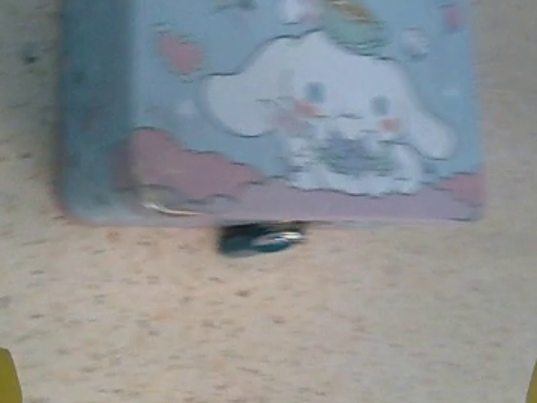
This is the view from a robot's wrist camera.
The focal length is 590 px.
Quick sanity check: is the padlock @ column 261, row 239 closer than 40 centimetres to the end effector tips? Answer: Yes
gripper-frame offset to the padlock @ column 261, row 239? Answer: 0.5 centimetres to the left, then 6.6 centimetres down, then 13.7 centimetres forward
